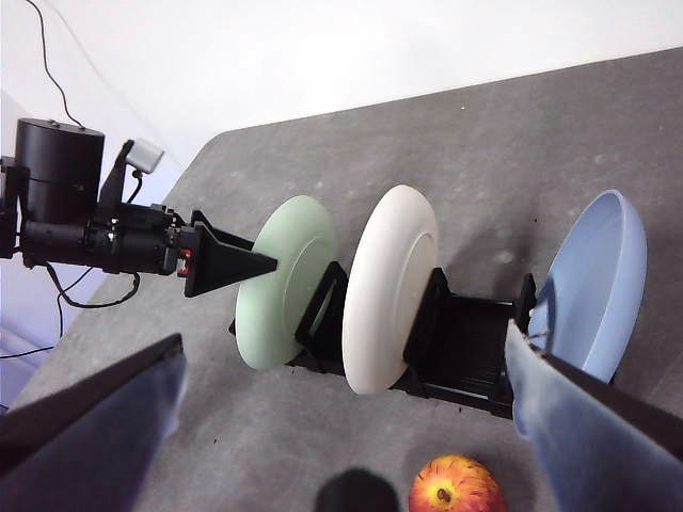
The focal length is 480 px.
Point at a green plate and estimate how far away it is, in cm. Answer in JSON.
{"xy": [283, 284], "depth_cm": 47.1}
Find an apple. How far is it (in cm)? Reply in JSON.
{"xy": [457, 485], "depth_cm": 36.6}
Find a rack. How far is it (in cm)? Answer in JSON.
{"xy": [459, 341], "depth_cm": 50.8}
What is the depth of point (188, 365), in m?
0.692
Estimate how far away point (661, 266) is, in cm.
46.3
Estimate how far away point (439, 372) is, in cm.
49.4
